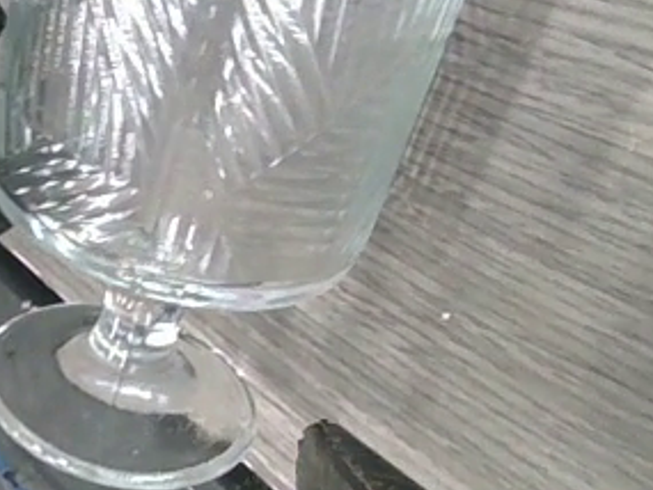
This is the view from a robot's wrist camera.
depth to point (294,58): 0.14 m
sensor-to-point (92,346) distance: 0.18 m
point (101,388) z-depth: 0.17 m
